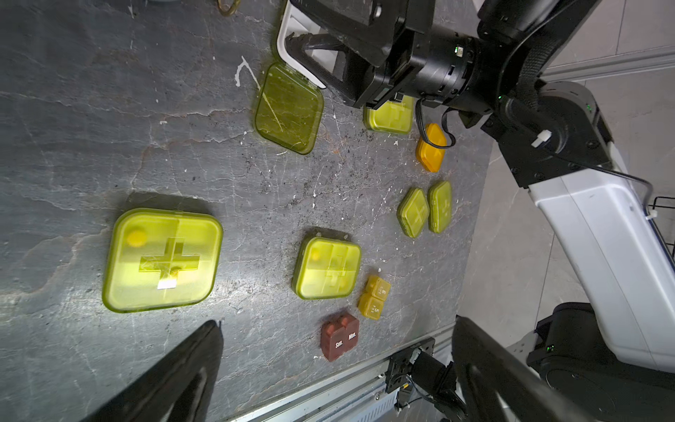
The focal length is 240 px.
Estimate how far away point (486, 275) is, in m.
0.74
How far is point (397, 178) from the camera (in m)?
0.40
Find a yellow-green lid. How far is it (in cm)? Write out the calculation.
Position in the image: (165, 247)
Endpoints: (157, 308), (169, 211)
Size in pixels = √((169 - 157)² + (308 - 211)²) = 98 px
Physical size ≈ 6.8 cm
Depth = focal length × physical size / size in pixels = 240 × 6.8 / 98 = 16.7 cm
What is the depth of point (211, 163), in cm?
20.5
